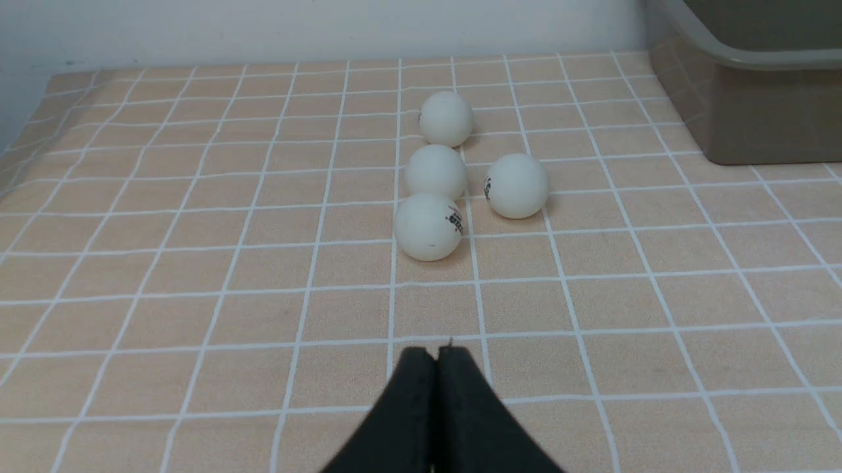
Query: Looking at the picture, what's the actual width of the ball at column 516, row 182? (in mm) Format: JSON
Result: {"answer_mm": 39}
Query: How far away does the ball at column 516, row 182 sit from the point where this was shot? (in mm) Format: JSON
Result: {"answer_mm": 354}
